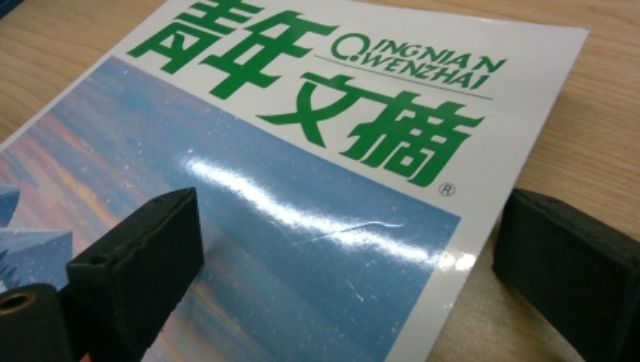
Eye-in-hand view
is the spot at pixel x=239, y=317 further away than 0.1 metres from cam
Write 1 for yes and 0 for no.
0
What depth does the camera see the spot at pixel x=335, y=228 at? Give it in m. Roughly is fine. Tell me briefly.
Depth: 0.09 metres.
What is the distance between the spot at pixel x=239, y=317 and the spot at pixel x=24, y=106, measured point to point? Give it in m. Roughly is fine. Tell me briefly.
Close to 0.19 metres.
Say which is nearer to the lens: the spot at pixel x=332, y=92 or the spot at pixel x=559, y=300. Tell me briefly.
The spot at pixel x=559, y=300, it seems.
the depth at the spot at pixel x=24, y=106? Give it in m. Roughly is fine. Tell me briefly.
Approximately 0.18 metres.
